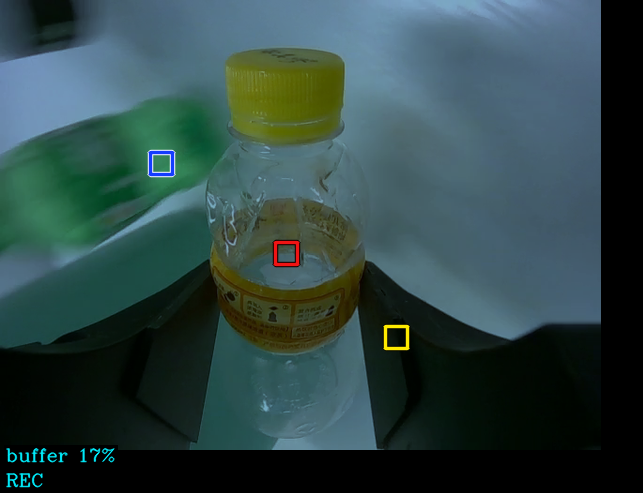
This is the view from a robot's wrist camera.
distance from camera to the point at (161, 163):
0.206 metres
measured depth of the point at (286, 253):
0.110 metres
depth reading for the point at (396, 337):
0.084 metres
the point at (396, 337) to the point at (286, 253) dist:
0.041 metres
